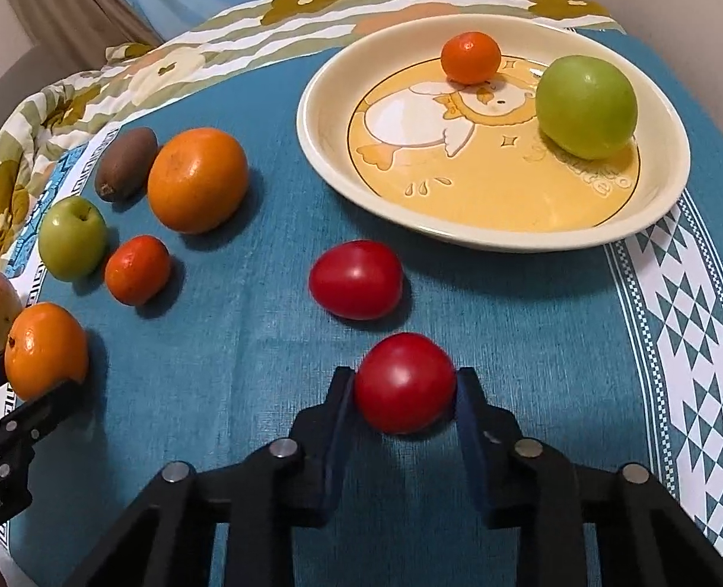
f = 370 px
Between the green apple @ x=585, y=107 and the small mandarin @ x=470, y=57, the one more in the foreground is the green apple.
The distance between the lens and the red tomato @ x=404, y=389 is 10.3 centimetres.
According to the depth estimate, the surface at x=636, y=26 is 56.7 centimetres from the camera.
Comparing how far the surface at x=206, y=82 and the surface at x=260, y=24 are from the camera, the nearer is the surface at x=206, y=82.
